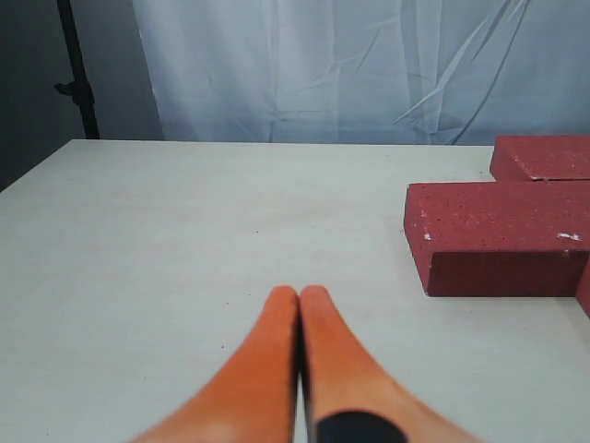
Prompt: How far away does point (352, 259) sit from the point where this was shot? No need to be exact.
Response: ~0.44 m

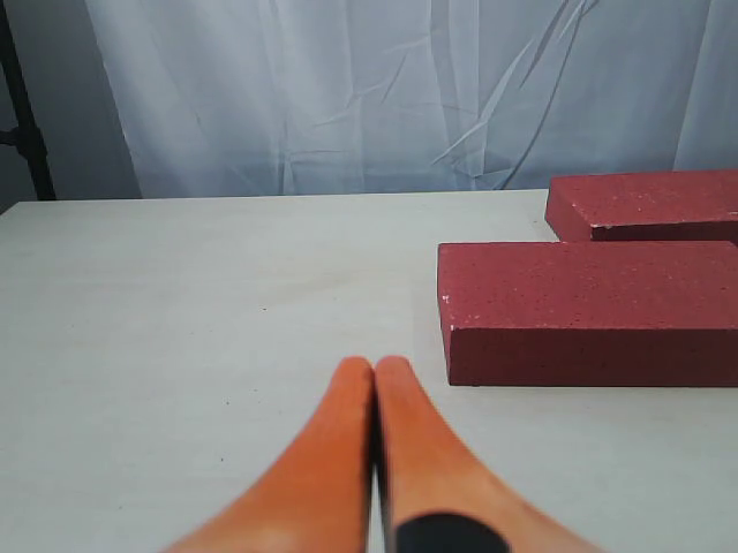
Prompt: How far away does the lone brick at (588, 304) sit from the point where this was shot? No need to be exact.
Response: ~0.39 m

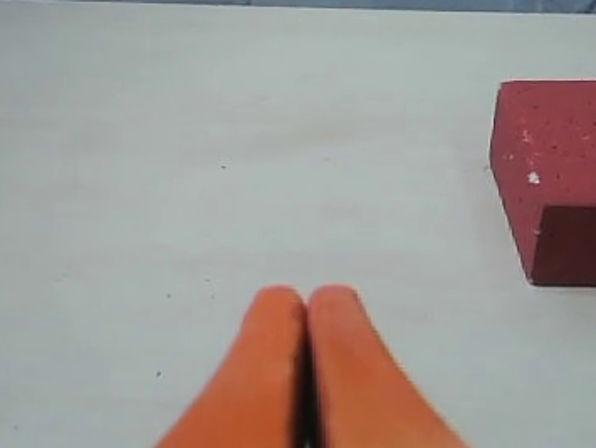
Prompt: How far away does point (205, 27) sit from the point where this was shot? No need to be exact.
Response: ~0.65 m

